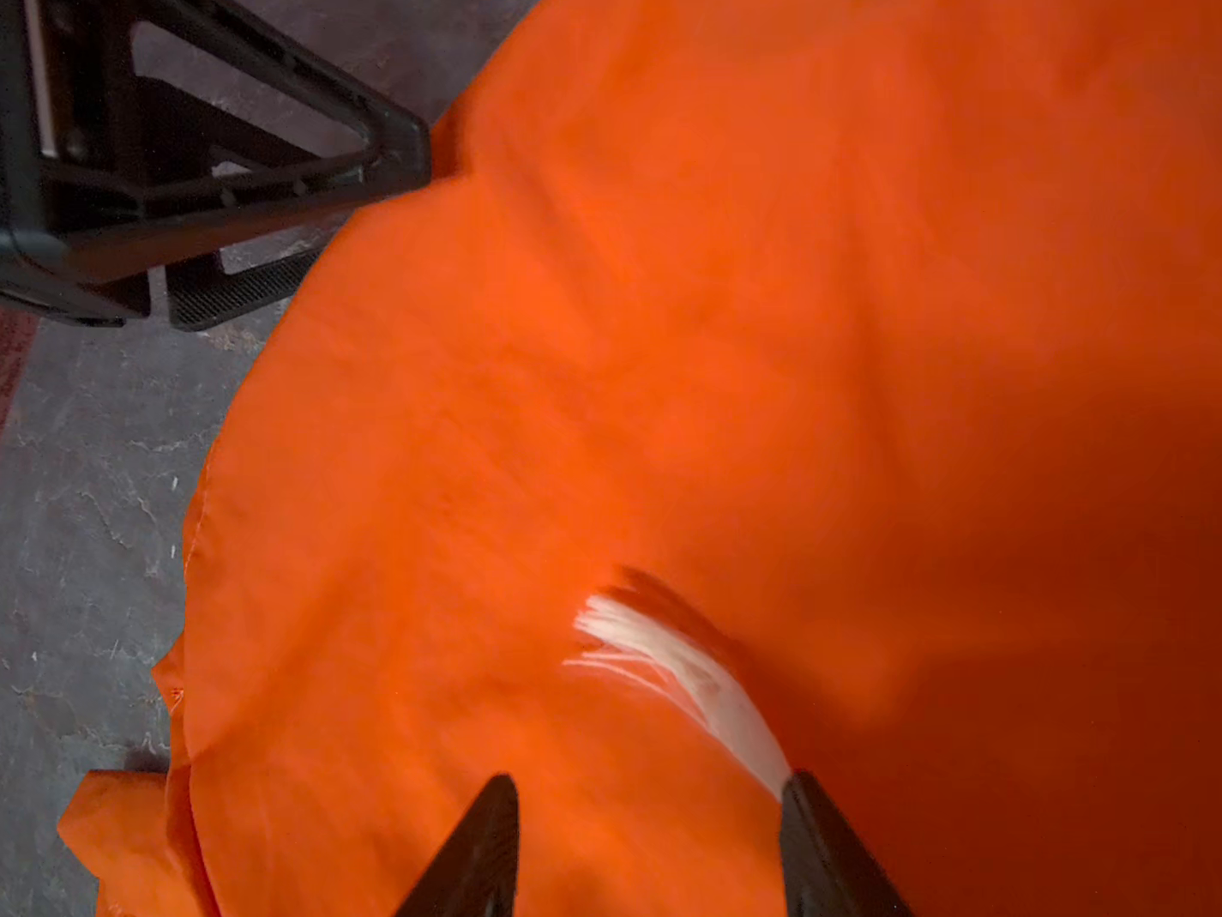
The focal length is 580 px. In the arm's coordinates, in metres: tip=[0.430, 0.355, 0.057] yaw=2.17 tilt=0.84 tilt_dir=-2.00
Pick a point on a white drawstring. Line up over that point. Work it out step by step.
White drawstring: pixel (674, 667)
Spot straight below the gripper: (710, 769)
Offset right in the picture ≈ -0.006 m
Offset up in the picture ≈ 0.019 m
Picture right, in the arm's axes = (cos(yaw), sin(yaw)) = (cos(2.17), sin(2.17)) = (-0.564, 0.826)
Picture up, in the arm's axes = (-sin(yaw), cos(yaw)) = (-0.826, -0.564)
Move = offset right × picture right + offset up × picture up = -0.006 × (-0.564, 0.826) + 0.019 × (-0.826, -0.564) = (-0.012, -0.016) m
New position = tip + move = (0.430, 0.355) + (-0.012, -0.016) = (0.418, 0.339) m
Length of the move = √((-0.012)² + (-0.016)²) = 0.02000 m
Lined up to begin with (within 0.02 m)? 0.02000 ≥ 0.02, so no
